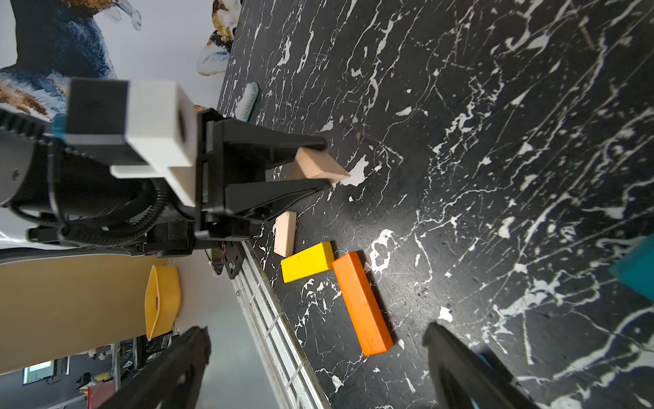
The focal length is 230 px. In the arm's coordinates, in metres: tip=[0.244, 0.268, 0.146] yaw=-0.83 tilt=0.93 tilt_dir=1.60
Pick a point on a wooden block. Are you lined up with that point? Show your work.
Wooden block: at (371, 328)
Spot straight below the gripper: (436, 284)
Gap right in the image ≈ -0.055 m
Gap up in the image ≈ -0.045 m
Image right, in the arm's axes = (cos(yaw), sin(yaw)) = (cos(-0.83), sin(-0.83)) = (0.675, -0.738)
Image up, in the arm's axes = (-sin(yaw), cos(yaw)) = (0.738, 0.675)
Move = gap right × image right + gap up × image up = -0.055 × (0.675, -0.738) + (-0.045) × (0.738, 0.675) = (-0.070, 0.010) m
Target = tip + move = (0.244, 0.268) + (-0.070, 0.010) = (0.174, 0.278) m
Distance to move = √((-0.070)² + 0.010²) = 0.071 m
Lined up (within 0.02 m)? 0.071 ≥ 0.02, so no
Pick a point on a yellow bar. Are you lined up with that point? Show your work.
Yellow bar: at (312, 261)
Spot straight below the gripper: (436, 284)
Gap right in the image ≈ -0.138 m
Gap up in the image ≈ 0.005 m
Image right, in the arm's axes = (cos(yaw), sin(yaw)) = (cos(-0.83), sin(-0.83)) = (0.675, -0.738)
Image up, in the arm's axes = (-sin(yaw), cos(yaw)) = (0.738, 0.675)
Move = gap right × image right + gap up × image up = -0.138 × (0.675, -0.738) + 0.005 × (0.738, 0.675) = (-0.089, 0.105) m
Target = tip + move = (0.244, 0.268) + (-0.089, 0.105) = (0.155, 0.373) m
Distance to move = √((-0.089)² + 0.105²) = 0.138 m
Lined up (within 0.02 m)? 0.138 ≥ 0.02, so no
